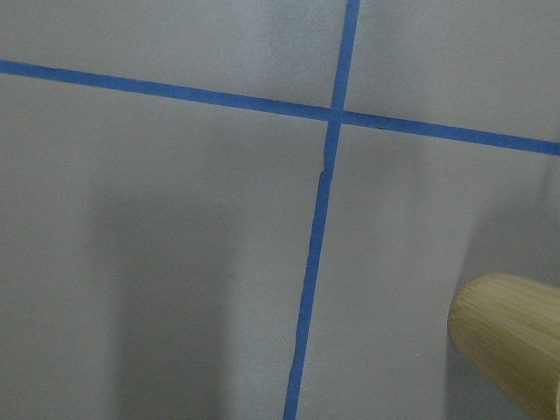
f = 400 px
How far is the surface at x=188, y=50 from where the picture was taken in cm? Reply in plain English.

Measured from the camera, the surface at x=188, y=50 is 31.7 cm away.

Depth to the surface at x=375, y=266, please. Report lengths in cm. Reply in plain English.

The camera is separated from the surface at x=375, y=266 by 32.5 cm.

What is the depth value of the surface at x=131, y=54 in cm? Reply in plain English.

The depth of the surface at x=131, y=54 is 31.6 cm.

